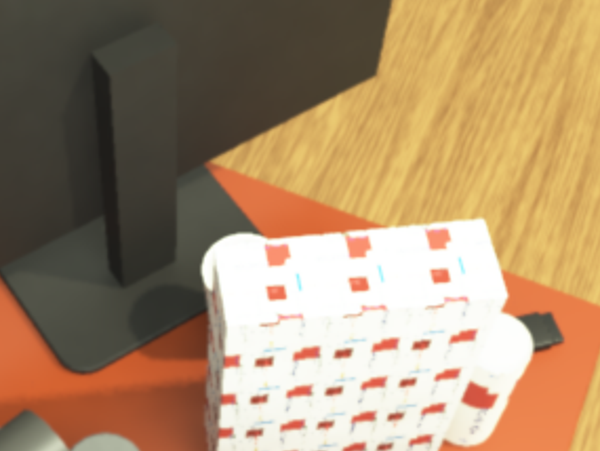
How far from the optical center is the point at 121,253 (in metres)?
1.007

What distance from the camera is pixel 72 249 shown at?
3.509ft

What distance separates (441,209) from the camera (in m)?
2.177

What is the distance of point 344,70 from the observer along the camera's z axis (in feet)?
3.521

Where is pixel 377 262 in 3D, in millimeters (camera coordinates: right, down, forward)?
(50, 24, 782)

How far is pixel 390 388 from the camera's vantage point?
0.856 metres

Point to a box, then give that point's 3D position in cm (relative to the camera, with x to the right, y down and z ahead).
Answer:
(344, 350), at (2.9, 8.3, 79.7)

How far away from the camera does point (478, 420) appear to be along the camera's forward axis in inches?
37.80

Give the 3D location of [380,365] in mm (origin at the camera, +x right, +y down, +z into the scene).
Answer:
(55, 96, 824)

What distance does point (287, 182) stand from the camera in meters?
2.182

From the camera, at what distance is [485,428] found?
38.49 inches
